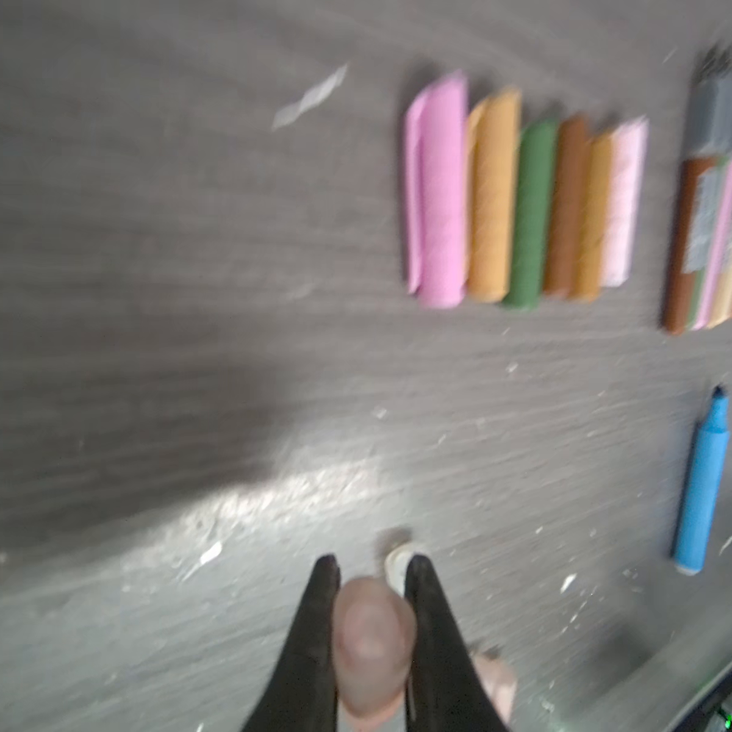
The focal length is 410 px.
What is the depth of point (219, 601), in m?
0.118
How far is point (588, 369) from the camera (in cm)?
19.0
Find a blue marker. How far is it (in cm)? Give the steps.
Location: (693, 532)
Opposite edges: (685, 574), (722, 388)
Apparent size = sqrt((722 - 685)^2 + (574 - 388)^2) = 190 px
Physical size ≈ 12.1 cm
Distance from the camera = focal length * physical size / apparent size = 410 * 12.1 / 190 = 26.1 cm
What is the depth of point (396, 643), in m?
0.067
